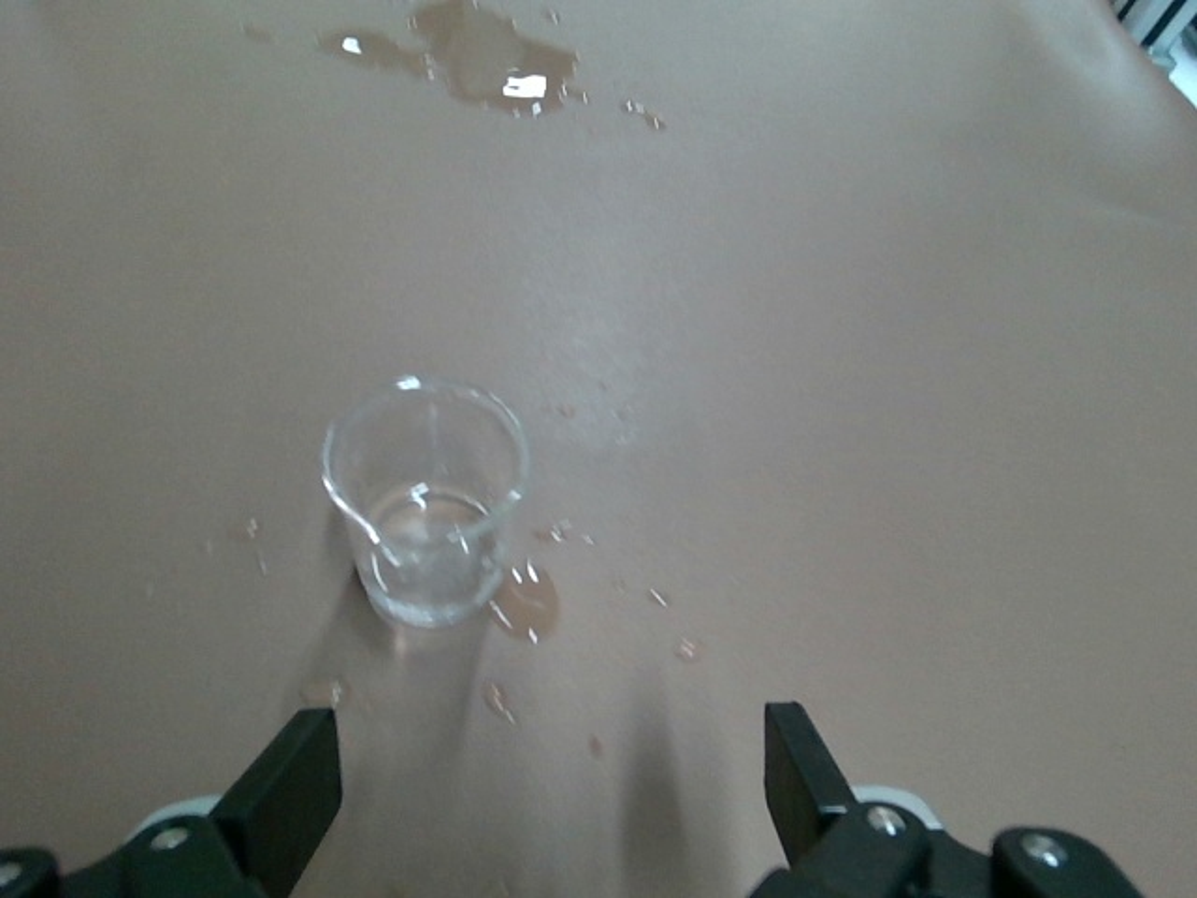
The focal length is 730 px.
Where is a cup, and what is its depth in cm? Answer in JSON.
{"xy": [425, 463], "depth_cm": 24.9}
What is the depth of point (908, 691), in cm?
22.8
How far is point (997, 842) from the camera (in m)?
0.100
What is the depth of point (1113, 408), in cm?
32.0
